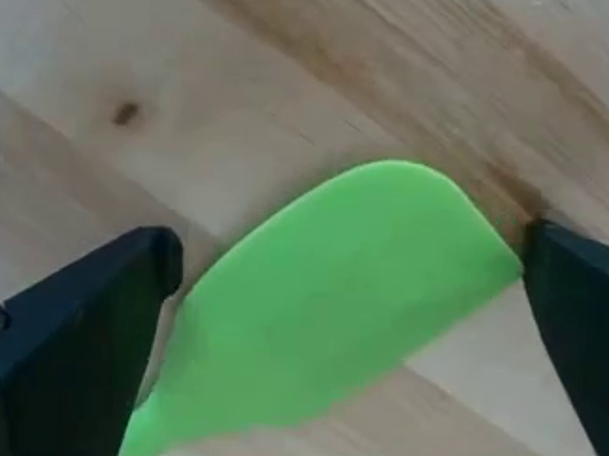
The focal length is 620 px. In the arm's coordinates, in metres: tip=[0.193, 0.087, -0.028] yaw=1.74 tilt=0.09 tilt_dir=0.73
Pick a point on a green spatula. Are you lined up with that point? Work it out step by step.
Green spatula: pixel (368, 266)
Where the gripper would land: (357, 256)
Gap right in the image ≈ -0.001 m
Gap up in the image ≈ 0.009 m
Image right, in the arm's axes = (cos(yaw), sin(yaw)) = (cos(1.74), sin(1.74)) = (-0.168, 0.986)
Image up, in the arm's axes = (-sin(yaw), cos(yaw)) = (-0.986, -0.168)
Move = gap right × image right + gap up × image up = -0.001 × (-0.168, 0.986) + 0.009 × (-0.986, -0.168) = (-0.009, -0.002) m
New position = tip + move = (0.193, 0.087) + (-0.009, -0.002) = (0.184, 0.085) m
Distance to move = √((-0.009)² + (-0.002)²) = 0.009 m
Lined up (within 0.02 m)? 0.009 < 0.02, so yes
